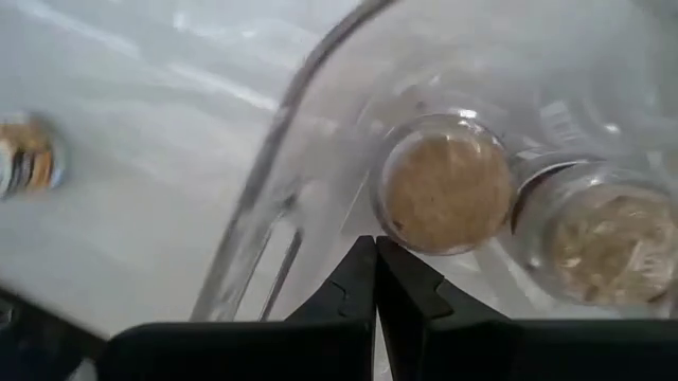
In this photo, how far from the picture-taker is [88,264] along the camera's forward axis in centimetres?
19.5

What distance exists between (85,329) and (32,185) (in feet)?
0.310

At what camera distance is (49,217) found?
7.60 inches

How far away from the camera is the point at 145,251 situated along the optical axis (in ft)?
0.613

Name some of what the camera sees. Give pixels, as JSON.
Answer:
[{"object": "clear tray", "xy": [308, 96]}]

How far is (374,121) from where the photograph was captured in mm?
151

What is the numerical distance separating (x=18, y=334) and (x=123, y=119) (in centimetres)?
14.3

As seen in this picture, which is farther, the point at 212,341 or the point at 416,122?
the point at 416,122

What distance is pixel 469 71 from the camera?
5.52 inches

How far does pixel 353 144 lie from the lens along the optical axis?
0.508 feet

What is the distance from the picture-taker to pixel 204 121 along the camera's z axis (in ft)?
0.540

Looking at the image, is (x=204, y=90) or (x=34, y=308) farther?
(x=34, y=308)

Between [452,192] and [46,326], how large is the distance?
24.9 centimetres

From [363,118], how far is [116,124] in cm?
12.6

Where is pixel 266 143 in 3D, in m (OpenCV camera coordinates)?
(-0.036, -0.023, 0.162)

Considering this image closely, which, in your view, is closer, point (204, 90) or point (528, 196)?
point (528, 196)

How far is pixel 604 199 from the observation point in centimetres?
10.8

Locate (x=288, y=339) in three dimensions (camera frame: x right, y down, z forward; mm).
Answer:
(-6, 15, 35)
